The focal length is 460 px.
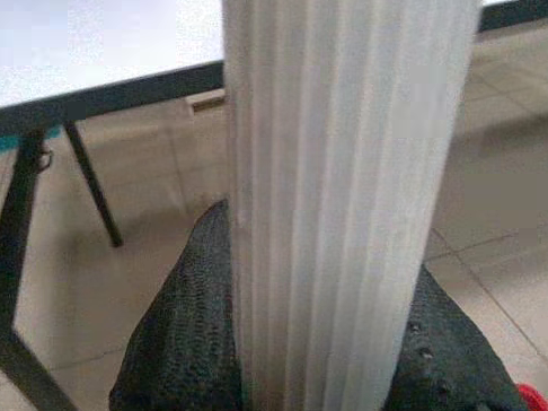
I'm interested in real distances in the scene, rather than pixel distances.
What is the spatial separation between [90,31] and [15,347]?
0.324m

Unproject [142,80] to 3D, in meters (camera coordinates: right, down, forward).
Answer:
(-0.080, -0.076, 0.270)

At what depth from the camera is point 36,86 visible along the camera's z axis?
0.279 metres

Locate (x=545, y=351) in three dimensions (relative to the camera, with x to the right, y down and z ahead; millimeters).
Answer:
(521, 281, 907)

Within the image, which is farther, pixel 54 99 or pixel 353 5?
pixel 54 99

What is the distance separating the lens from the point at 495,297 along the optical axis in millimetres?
996

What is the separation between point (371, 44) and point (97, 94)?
0.253 m

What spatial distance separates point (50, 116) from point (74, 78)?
0.033 metres

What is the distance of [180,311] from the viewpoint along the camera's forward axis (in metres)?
0.063

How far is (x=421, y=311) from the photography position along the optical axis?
0.216ft

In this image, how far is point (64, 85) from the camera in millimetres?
275

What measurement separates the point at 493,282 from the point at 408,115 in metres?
1.091

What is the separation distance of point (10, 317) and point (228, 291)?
1.554ft

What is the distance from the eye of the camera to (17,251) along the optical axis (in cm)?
51.7

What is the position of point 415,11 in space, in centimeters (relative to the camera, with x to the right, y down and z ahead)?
(1.5, -2.0, 4.7)

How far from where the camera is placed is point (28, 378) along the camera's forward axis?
48.5 cm

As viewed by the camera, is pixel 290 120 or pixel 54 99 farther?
pixel 54 99

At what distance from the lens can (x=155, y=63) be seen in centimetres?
28.7

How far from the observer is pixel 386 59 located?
0.050 m
